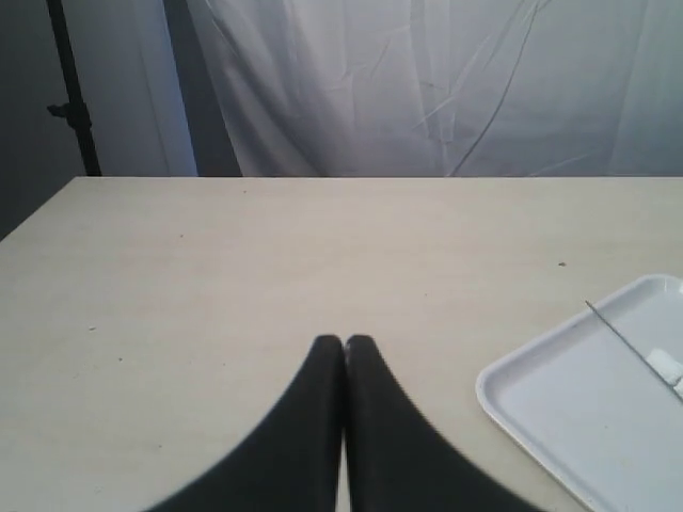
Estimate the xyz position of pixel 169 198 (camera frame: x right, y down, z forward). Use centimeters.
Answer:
(-21.8, -4.3, 67.3)

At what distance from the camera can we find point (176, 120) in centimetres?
91.7

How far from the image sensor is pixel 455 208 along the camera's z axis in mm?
630

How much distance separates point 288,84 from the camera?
2.696 feet

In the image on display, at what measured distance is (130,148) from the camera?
3.068ft

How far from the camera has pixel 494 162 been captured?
0.830 m

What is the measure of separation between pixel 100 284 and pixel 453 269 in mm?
348

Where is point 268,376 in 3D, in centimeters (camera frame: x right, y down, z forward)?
(-5.6, 11.2, 41.0)

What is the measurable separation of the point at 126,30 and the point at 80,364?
59.3cm

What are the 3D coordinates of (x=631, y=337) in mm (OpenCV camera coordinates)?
(238, 86, 434)

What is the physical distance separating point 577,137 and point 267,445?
826mm

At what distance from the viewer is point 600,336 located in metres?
0.435

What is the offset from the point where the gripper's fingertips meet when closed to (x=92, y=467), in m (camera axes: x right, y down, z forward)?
(-0.164, 0.123, 0.229)

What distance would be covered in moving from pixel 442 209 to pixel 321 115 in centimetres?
29.8

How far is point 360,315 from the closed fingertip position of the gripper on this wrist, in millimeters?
352

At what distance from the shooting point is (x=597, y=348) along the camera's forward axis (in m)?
0.425

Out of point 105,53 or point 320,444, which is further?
point 105,53

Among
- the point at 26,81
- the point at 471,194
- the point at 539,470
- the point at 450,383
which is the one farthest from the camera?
the point at 26,81

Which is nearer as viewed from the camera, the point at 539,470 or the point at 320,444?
the point at 320,444

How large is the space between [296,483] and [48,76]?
36.08 inches

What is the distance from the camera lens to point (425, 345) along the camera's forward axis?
1.423ft

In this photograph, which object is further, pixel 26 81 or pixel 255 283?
pixel 26 81

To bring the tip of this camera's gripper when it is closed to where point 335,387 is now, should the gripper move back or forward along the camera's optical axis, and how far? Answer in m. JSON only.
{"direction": "back", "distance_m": 0.029}

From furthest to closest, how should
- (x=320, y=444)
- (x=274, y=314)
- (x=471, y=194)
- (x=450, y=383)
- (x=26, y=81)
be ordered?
(x=26, y=81)
(x=471, y=194)
(x=274, y=314)
(x=450, y=383)
(x=320, y=444)

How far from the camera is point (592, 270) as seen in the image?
51.7cm

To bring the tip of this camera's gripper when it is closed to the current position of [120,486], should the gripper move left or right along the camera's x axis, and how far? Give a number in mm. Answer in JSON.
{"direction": "left", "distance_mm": 141}

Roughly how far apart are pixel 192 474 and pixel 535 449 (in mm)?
221
